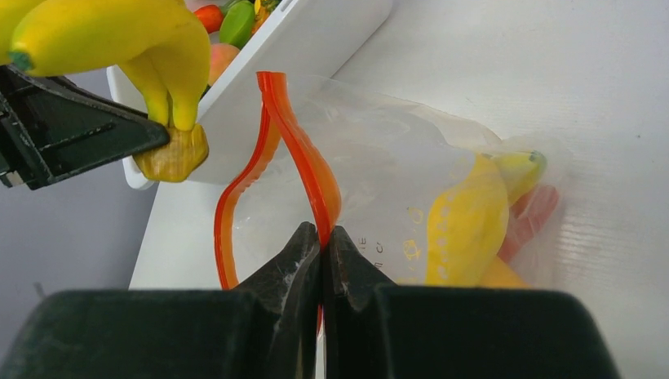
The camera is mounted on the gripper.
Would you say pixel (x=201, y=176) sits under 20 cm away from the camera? no
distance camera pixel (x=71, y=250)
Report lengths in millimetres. Somewhere near 635 mm.
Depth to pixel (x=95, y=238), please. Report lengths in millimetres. About 660 mm.
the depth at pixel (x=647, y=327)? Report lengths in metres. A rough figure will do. Maybe 0.26 m.
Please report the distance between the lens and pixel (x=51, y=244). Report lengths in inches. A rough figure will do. That's 24 in.
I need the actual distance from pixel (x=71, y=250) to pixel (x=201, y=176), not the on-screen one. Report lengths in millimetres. Straight line: 353 mm.
